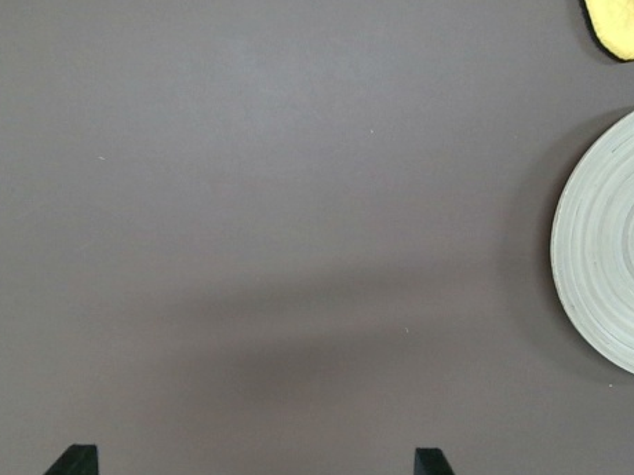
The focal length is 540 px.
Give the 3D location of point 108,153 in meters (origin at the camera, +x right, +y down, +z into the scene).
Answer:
(-0.215, -0.086, 0.542)

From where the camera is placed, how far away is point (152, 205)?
1.802 ft

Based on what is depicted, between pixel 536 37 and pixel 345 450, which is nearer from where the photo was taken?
pixel 536 37

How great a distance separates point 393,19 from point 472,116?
12.4 cm

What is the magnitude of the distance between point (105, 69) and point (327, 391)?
0.408m

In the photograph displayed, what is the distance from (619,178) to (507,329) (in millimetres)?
188

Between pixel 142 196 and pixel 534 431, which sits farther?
pixel 534 431

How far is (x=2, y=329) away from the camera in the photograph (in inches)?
22.08

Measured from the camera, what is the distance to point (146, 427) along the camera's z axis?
22.79 inches

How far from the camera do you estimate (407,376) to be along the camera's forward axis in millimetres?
581

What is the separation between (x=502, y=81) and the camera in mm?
548

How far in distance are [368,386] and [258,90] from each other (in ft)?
1.094

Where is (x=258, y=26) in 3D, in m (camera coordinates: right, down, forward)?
(-0.058, -0.208, 0.532)

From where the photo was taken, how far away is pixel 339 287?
0.565m

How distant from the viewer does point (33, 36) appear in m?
0.526

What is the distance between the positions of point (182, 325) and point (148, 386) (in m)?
0.081

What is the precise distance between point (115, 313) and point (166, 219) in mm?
117

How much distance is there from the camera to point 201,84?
1.761ft

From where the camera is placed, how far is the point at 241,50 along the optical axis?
0.534m

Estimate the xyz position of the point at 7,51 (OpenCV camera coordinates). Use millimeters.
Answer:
(-312, -187, 527)
